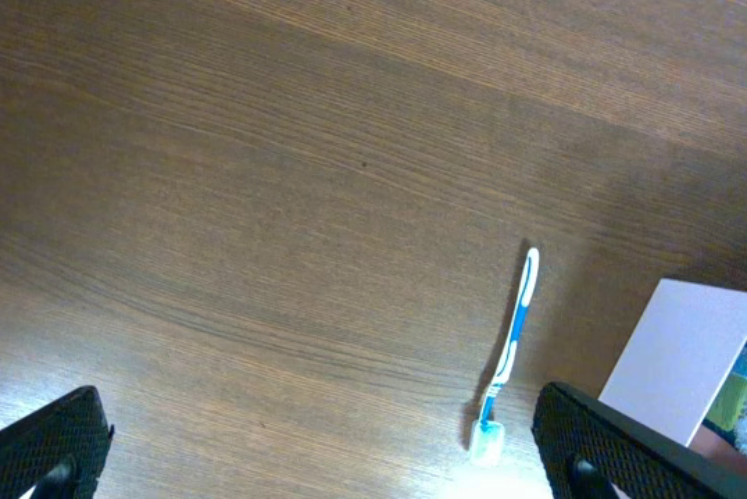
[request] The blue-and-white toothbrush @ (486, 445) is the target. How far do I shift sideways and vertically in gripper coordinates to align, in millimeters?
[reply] Right: 138 millimeters and down: 250 millimeters.
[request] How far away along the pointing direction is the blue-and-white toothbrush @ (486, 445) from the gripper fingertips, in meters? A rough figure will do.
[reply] Roughly 0.20 meters.
